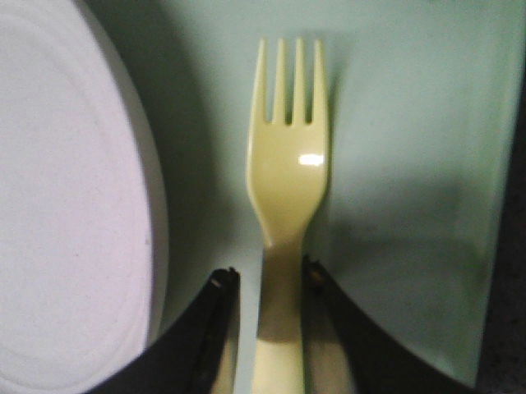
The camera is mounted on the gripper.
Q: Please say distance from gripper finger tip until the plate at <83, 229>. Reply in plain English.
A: Estimated at 0.095 metres.
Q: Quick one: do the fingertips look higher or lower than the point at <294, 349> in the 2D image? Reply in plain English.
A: In the 2D image, the fingertips appear higher than the point at <294, 349>.
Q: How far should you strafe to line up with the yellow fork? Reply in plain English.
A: About 0.005 metres right.
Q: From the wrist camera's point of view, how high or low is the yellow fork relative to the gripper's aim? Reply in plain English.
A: That's 0.033 metres up, gripper frame.
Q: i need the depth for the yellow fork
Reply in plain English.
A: I'd estimate 0.125 metres.
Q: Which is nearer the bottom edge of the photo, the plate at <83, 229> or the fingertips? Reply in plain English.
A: The fingertips are nearer the bottom of the photo than the plate at <83, 229>.
